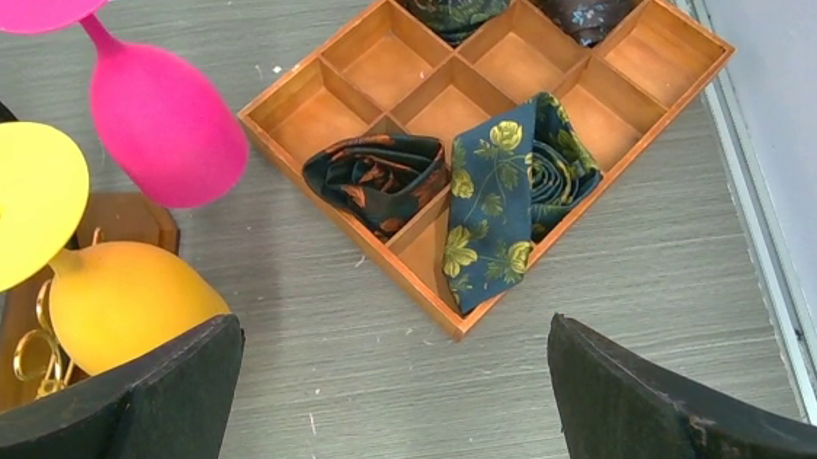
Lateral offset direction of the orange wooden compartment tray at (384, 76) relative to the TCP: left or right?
Left, no doubt.

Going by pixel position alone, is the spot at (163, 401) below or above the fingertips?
The spot at (163, 401) appears below the fingertips in the camera image.

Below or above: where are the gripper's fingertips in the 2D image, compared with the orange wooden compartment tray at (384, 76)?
In the 2D image, the gripper's fingertips are below the orange wooden compartment tray at (384, 76).

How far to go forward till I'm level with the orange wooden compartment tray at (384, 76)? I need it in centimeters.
I'd say 39.4 centimeters.

